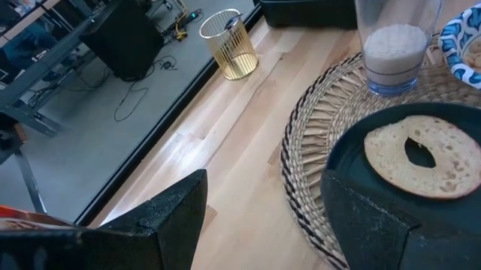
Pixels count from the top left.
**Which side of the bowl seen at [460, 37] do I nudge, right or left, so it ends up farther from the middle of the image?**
left

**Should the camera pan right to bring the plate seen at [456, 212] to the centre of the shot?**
yes

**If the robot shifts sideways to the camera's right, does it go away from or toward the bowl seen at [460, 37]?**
toward

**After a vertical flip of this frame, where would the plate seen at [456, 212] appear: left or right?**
right

